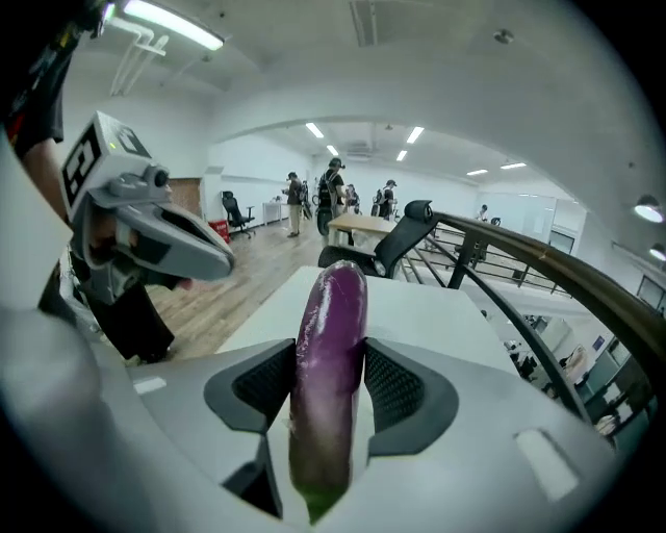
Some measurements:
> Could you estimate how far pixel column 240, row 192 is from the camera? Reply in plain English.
The distance between the lens and pixel column 240, row 192 is 3.51 metres.
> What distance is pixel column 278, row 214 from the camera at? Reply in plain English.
The image puts pixel column 278, row 214 at a depth of 5.44 metres.
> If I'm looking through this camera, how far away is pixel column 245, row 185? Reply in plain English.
Seen from the camera, pixel column 245, row 185 lies at a depth of 3.57 metres.
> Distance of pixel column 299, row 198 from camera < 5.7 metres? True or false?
True
